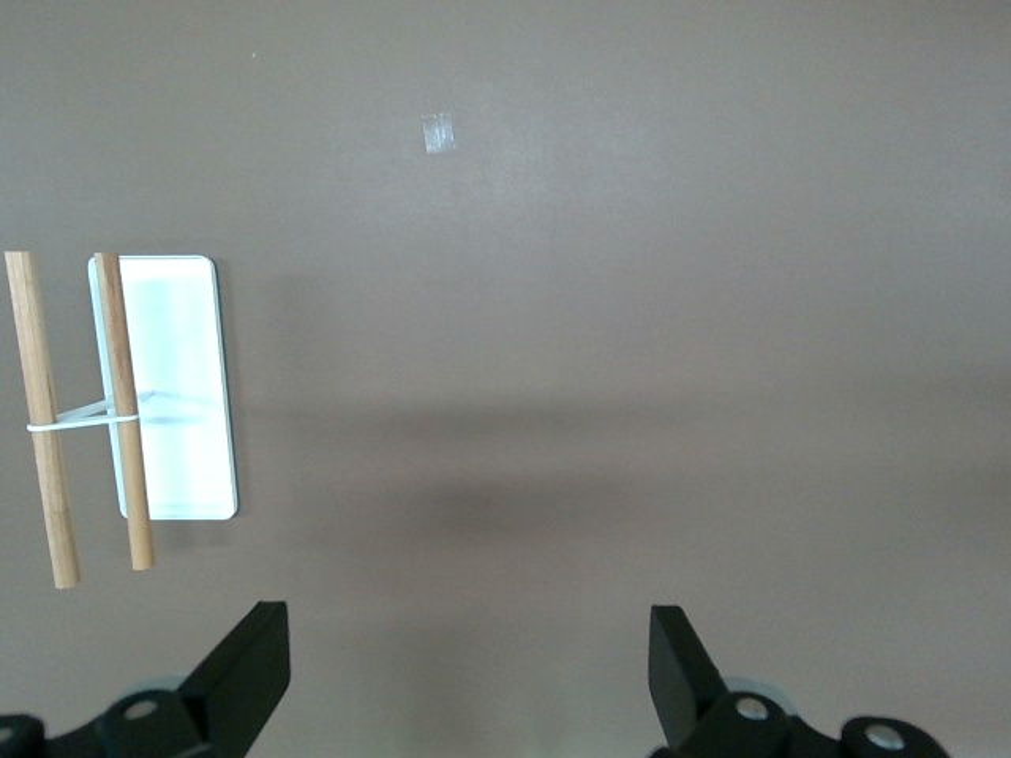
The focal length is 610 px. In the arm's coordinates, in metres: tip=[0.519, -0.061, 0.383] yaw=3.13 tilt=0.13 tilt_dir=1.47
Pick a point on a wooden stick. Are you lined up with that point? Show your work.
Wooden stick: at (26, 299)
Going straight down, the gripper lands at: (503, 360)
Error right in the image: about -0.315 m
Error up in the image: about 0.073 m
Image right, in the arm's axes = (cos(yaw), sin(yaw)) = (cos(3.13), sin(3.13)) = (-1.000, 0.012)
Image up, in the arm's axes = (-sin(yaw), cos(yaw)) = (-0.012, -1.000)
Move = error right * image right + error up * image up = -0.315 * (-1.000, 0.012) + 0.073 * (-0.012, -1.000) = (0.314, -0.077) m
New position = tip + move = (0.519, -0.061) + (0.314, -0.077) = (0.833, -0.138) m
Length of the move = sqrt(0.314^2 + (-0.077)^2) = 0.323 m
Lined up (within 0.02 m)? 0.323 >= 0.02, so no
